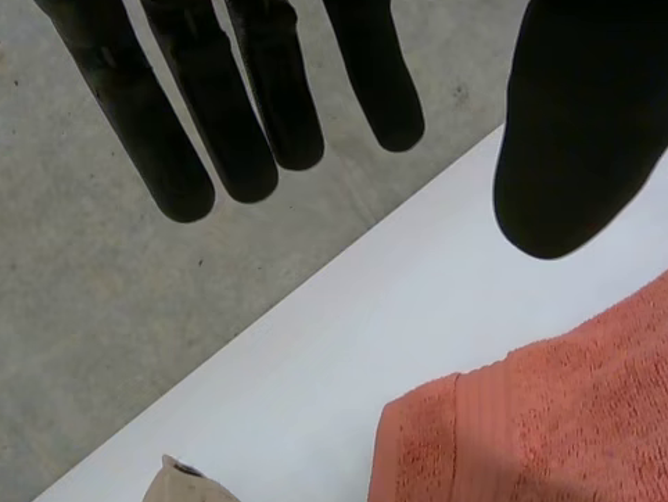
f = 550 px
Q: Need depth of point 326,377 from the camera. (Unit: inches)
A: 17.9 in
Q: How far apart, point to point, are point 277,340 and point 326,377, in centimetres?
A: 13.7 cm
